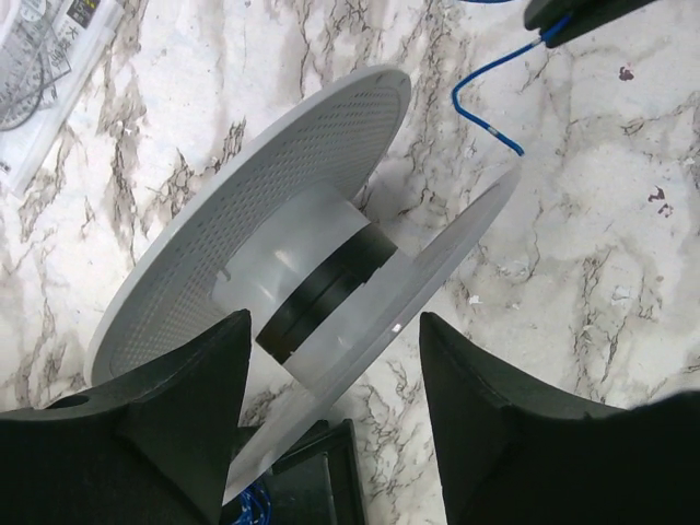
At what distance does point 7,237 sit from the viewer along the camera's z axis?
36.2 cm

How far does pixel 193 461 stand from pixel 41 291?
355 mm

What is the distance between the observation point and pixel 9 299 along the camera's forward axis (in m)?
0.368

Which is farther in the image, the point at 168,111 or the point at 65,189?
the point at 65,189

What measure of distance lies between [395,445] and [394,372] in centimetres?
5.7

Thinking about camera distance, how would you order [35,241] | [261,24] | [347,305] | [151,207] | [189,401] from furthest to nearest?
[35,241], [151,207], [261,24], [347,305], [189,401]

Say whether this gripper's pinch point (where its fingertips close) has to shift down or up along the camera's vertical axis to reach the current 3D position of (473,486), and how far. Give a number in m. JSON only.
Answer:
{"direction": "down", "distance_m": 0.023}

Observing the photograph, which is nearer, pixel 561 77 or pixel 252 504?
pixel 561 77

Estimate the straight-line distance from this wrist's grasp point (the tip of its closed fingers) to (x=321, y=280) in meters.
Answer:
0.030

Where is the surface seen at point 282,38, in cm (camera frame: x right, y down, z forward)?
(-5.1, -16.3, 30.3)

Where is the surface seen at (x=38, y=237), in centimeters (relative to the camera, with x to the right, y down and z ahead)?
(-26.5, -2.5, 35.6)

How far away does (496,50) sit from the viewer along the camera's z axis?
28.0cm

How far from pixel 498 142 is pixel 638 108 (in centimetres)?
8.8

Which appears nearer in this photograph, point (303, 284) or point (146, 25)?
point (303, 284)

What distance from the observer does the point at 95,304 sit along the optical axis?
0.354 metres

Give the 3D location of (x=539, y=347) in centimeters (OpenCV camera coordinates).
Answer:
(12.9, 5.5, 29.6)

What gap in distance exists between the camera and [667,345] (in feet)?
0.926

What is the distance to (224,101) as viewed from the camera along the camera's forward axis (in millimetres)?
316

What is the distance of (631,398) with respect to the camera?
29.0cm

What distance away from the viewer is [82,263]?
35.2cm

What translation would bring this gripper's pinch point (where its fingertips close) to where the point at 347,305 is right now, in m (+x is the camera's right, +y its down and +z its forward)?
(0.004, -0.004, 0.024)

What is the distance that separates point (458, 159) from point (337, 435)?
0.672 ft

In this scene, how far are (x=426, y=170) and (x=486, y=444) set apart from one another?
246 mm

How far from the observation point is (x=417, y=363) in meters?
0.313

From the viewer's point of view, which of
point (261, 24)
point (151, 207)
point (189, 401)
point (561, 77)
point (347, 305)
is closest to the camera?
point (189, 401)

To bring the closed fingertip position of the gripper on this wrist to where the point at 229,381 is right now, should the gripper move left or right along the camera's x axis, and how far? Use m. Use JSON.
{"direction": "left", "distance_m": 0.028}

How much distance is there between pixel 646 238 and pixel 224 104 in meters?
0.307
